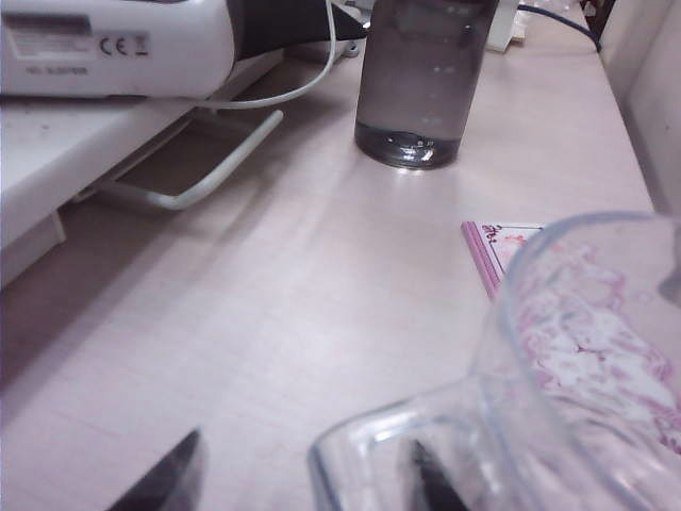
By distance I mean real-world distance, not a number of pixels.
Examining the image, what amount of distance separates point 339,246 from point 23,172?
129mm

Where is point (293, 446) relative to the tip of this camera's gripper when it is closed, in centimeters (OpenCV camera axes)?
(-0.9, 2.2, 5.9)

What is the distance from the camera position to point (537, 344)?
0.626ft

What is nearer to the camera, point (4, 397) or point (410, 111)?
point (4, 397)

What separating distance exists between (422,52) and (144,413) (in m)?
0.22

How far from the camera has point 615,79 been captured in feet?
1.72

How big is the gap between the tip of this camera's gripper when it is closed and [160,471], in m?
0.03

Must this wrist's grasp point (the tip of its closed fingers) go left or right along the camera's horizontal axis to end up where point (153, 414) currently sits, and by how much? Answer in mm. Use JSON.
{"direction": "left", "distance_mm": 54}

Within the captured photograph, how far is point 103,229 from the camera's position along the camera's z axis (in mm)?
223

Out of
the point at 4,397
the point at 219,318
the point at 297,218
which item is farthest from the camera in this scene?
the point at 297,218

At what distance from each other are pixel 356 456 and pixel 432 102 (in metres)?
0.20

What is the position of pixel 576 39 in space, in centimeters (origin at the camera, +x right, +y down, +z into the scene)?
(27.2, -26.1, 58.4)

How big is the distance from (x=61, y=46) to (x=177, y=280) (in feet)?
0.31

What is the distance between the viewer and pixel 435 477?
83 mm

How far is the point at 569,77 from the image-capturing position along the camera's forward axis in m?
0.47

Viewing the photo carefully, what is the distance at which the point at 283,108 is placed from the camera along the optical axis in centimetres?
34.6

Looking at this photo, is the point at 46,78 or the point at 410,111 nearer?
the point at 46,78

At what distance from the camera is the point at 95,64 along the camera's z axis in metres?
0.17

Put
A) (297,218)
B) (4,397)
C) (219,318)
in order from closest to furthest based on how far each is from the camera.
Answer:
(4,397)
(219,318)
(297,218)

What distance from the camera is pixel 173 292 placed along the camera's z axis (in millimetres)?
198

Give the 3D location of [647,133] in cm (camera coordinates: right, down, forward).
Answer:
(26.3, -10.9, 42.9)

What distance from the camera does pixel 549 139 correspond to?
35.5 cm

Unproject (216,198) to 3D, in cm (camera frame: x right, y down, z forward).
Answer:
(-6.9, -3.0, 25.2)

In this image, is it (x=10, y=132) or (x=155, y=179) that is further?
(x=155, y=179)

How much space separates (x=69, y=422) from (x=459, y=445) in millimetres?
124

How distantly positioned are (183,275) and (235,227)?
0.04 metres

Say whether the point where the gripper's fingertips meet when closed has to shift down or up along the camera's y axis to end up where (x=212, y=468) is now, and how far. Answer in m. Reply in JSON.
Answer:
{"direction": "down", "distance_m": 0.026}
